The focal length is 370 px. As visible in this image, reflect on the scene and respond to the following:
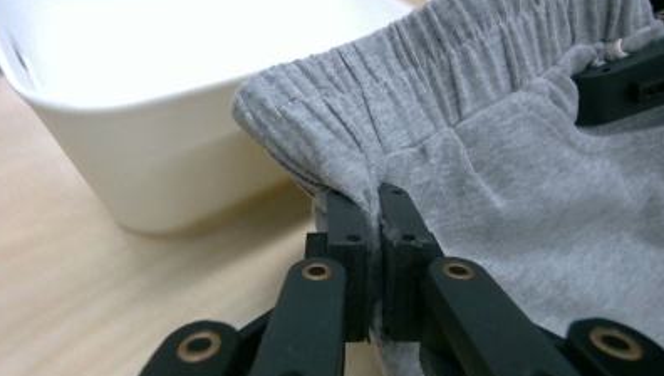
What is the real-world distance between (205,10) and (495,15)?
0.909 ft

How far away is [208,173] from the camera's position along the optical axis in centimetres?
18.1

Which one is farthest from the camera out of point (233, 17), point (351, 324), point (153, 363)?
point (233, 17)

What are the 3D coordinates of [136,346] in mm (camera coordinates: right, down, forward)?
(-91, 74, 170)

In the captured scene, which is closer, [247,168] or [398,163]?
[398,163]

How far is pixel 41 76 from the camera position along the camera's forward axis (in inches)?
9.24

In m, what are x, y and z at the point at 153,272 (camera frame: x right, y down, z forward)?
(-0.095, 0.045, 0.195)

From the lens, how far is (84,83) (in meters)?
0.28

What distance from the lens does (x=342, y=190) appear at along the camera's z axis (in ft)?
0.35

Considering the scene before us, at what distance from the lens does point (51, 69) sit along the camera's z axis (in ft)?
0.84

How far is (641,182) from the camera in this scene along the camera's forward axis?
16.7cm

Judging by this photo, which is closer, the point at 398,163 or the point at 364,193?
the point at 364,193

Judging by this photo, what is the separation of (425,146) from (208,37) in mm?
275

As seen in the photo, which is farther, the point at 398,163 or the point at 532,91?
the point at 532,91

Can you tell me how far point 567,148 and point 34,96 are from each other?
21.5cm

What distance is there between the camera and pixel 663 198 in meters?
0.17

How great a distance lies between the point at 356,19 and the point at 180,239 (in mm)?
278

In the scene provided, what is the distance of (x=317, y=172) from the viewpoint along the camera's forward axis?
0.12 m

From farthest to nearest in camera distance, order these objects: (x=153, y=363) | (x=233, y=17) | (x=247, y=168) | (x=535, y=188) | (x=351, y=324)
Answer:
(x=233, y=17), (x=247, y=168), (x=535, y=188), (x=351, y=324), (x=153, y=363)

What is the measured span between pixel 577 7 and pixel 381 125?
108 mm

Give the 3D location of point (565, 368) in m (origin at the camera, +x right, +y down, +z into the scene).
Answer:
(0.030, 0.023, 0.047)

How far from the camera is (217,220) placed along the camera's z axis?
219mm

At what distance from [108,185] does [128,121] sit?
49 millimetres
